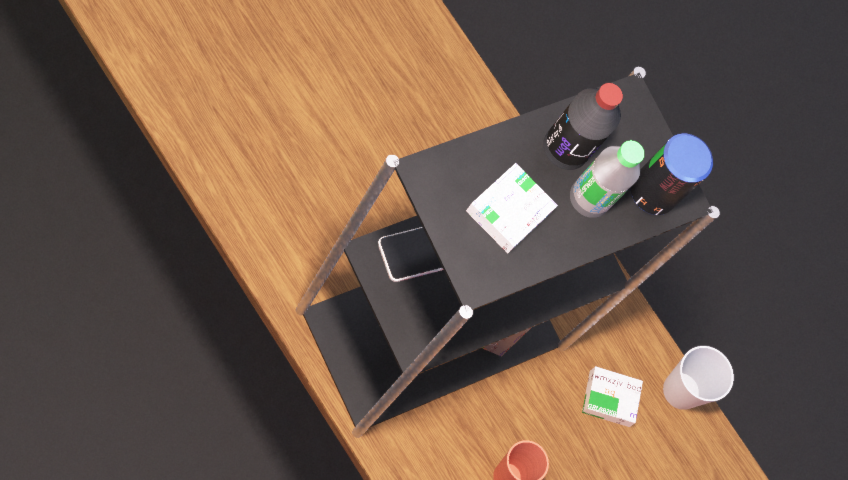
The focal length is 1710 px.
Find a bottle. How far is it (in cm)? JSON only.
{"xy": [607, 179], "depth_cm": 211.0}
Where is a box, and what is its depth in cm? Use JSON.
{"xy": [612, 396], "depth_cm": 277.5}
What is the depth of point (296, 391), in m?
3.345
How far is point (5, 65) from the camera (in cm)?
342.6
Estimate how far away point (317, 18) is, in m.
2.910
